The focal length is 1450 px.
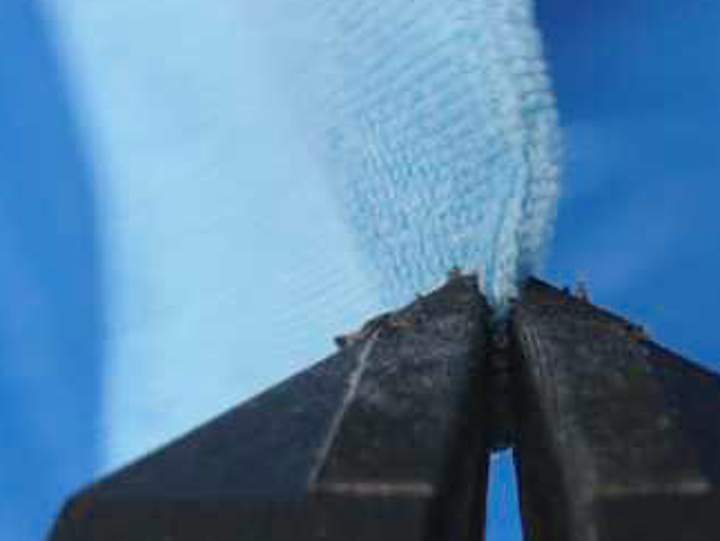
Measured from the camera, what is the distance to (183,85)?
11.85 inches

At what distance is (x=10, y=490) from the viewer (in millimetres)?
315

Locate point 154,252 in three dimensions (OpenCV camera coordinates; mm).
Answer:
(-43, -4, 309)

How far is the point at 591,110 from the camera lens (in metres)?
0.307

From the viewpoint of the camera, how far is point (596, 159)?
1.007ft

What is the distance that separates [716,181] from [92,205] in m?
0.133

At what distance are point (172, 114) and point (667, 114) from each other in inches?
4.11

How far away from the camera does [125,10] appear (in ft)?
1.000

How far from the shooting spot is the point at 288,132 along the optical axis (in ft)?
0.946

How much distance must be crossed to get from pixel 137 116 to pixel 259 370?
59 mm

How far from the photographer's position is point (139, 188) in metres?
0.309

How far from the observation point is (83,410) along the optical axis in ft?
1.029

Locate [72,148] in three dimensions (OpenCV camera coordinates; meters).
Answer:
(-0.061, -0.026, 0.314)

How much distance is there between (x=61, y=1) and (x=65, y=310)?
2.59 inches
